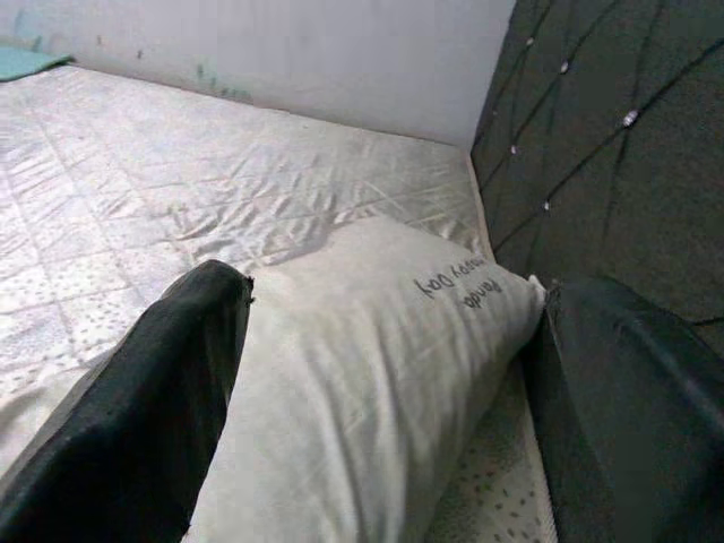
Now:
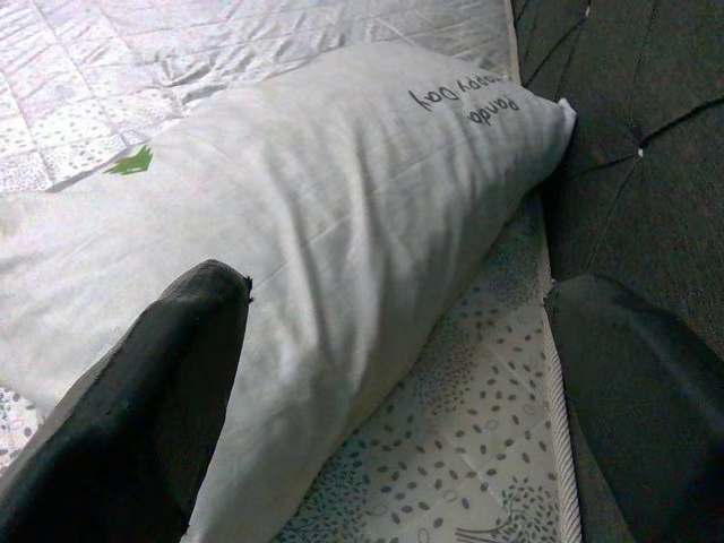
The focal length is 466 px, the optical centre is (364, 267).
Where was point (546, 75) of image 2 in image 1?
[514, 247]
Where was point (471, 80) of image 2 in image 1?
[461, 266]
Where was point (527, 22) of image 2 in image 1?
[492, 193]
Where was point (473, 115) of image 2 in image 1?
[467, 300]
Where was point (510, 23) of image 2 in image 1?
[476, 190]
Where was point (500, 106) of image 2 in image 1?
[487, 289]
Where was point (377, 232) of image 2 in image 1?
[399, 418]
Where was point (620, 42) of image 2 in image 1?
[578, 245]
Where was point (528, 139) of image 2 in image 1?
[511, 318]
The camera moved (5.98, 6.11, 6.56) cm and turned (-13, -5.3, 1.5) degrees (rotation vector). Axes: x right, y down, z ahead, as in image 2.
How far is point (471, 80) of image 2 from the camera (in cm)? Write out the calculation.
Match in image 1: (461, 266)
Lens distortion: small
With the camera's turn undone = (461, 266) rotated by (13, 5.3, -1.5) degrees = (509, 154)
Shift in y = 154 - 80 = 74 px
Pixels from centre = 154 - 267 = -113 px
Depth = (focal length × move down - pixels from centre × move ahead) / shift = (466 × 6.11 - (-113) × 6.56) / 74 = (2847.26 - (-741.28)) / 74 = 3588.54 / 74 = 48.5 cm
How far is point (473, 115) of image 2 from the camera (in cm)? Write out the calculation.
Match in image 1: (467, 300)
Lens distortion: small
With the camera's turn undone = (467, 300) rotated by (13, 5.3, -1.5) degrees = (514, 190)
Shift in y = 190 - 115 = 75 px
Pixels from centre = 190 - 267 = -77 px
Depth = (focal length × move down - pixels from centre × move ahead) / shift = (466 × 6.11 - (-77) × 6.56) / 75 = (2847.26 - (-505.12)) / 75 = 3352.38 / 75 = 44.7 cm
